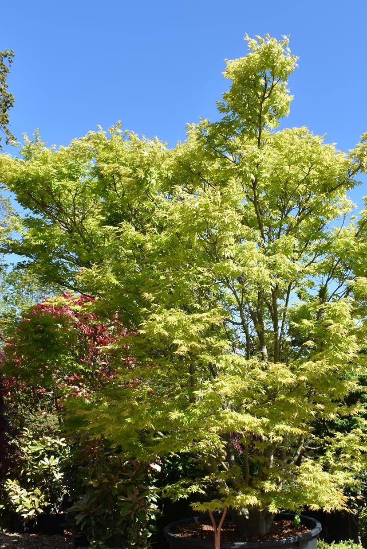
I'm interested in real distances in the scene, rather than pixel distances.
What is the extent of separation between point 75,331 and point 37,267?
4.44ft

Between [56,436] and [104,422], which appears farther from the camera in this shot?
[56,436]

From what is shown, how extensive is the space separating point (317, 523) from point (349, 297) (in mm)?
2340

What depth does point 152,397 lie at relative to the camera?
4.67 metres

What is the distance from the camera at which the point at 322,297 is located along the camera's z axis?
5.28 metres

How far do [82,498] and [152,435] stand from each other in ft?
4.86

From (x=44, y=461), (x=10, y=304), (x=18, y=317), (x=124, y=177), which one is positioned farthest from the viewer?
(x=10, y=304)

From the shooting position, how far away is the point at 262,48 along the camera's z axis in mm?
4690

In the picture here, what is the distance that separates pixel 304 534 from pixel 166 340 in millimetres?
2206

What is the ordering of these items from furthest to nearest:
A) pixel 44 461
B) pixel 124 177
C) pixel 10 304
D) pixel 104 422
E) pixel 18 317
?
pixel 10 304 > pixel 44 461 > pixel 18 317 > pixel 124 177 > pixel 104 422

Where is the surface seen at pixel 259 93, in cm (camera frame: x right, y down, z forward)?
(71, -170, 501)

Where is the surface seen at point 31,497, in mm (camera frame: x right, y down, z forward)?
(-2341, 3458, 8324)

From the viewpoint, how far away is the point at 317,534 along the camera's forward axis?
5.00 meters

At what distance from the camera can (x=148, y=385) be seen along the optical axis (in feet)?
16.4

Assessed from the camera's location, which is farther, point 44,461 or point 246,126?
point 44,461

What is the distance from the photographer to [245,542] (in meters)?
4.73

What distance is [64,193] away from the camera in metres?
6.52

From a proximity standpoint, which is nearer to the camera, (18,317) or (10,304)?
(18,317)

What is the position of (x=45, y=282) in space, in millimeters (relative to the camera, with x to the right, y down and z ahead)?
(-1807, 100, 7089)

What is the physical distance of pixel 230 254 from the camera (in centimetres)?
435

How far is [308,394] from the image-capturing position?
5.18 m

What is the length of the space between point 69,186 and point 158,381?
2.64m

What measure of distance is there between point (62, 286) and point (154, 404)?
10.8 ft
